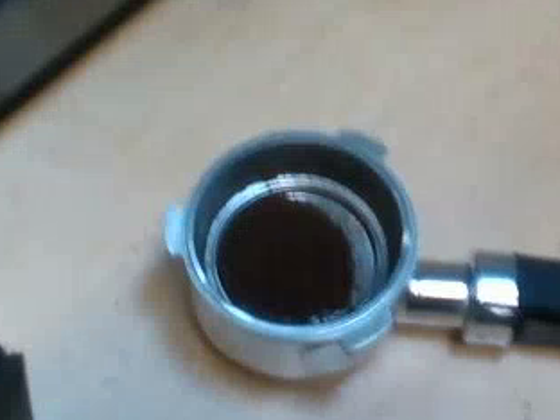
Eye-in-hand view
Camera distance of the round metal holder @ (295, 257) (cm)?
It's about 28.6 centimetres away.
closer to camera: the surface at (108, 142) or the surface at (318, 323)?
The surface at (318, 323) is closest.
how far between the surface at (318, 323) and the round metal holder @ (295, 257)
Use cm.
I get 2.1 centimetres.
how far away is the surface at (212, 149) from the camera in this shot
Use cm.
Somewhere near 33.2 centimetres.
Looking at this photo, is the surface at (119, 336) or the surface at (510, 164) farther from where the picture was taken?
The surface at (510, 164), it's more distant.
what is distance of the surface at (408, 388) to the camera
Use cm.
29.8 centimetres, roughly.
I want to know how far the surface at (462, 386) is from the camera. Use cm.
Its depth is about 30.0 centimetres.
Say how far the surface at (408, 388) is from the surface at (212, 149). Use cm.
~9.4 centimetres
